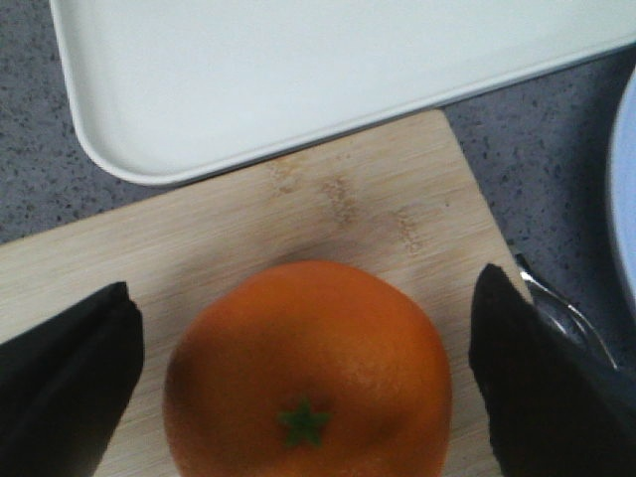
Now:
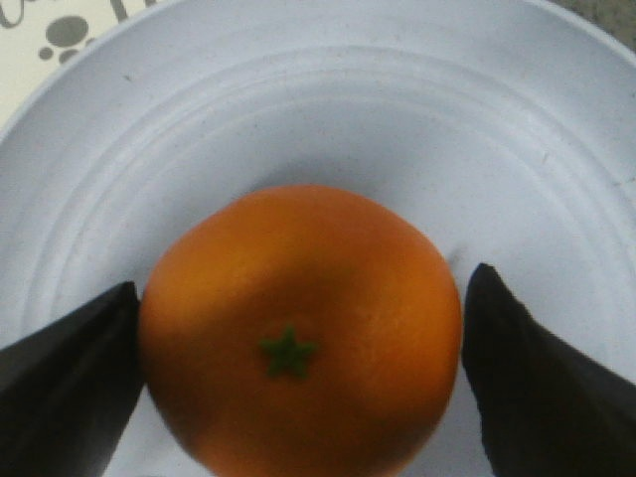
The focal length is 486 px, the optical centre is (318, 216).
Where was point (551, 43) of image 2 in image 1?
out of view
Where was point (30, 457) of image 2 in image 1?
on the gripper
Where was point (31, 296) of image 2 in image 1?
out of view
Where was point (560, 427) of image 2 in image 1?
on the gripper
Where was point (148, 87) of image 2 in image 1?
out of view
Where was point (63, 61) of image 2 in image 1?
out of view
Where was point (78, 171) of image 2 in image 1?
out of view
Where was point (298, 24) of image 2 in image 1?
out of view
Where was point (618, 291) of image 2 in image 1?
out of view
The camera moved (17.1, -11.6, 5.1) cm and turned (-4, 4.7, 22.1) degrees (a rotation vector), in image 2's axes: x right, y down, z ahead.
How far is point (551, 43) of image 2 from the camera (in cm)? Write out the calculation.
Same point in image 1: out of view, so can't triangulate
Estimated depth ≈ 14.1 cm
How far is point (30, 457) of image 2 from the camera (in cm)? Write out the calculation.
Same point in image 1: it moves with the camera, so can't triangulate
Estimated depth ≈ 6.5 cm
